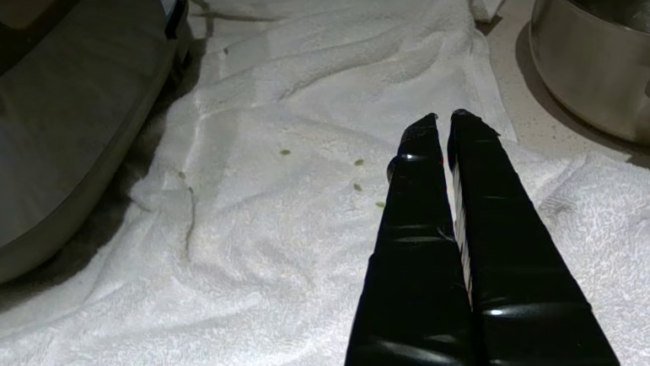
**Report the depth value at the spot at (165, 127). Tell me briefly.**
Around 47.7 centimeters.

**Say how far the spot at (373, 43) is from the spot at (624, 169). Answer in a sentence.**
I'd say 28.5 centimeters.

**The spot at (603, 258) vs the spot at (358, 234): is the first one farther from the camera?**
No.

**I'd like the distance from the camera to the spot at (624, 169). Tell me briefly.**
Around 29.1 centimeters.

